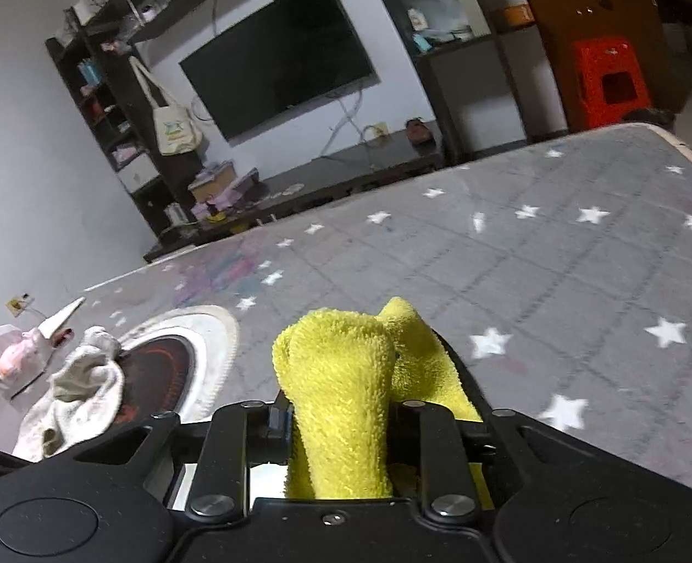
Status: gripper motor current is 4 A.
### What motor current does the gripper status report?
The reported gripper motor current is 4 A.

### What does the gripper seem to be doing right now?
It seems to be holding a bunched-up yellow cloth between its jaws.

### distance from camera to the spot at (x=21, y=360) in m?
0.52 meters

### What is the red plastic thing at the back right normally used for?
Sitting on

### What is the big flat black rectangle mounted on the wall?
It is a flat-screen television.

